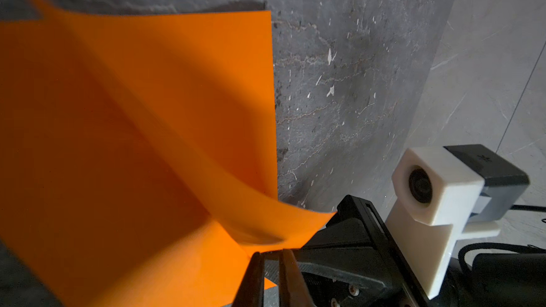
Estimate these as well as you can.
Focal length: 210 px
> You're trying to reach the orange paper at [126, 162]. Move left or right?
left
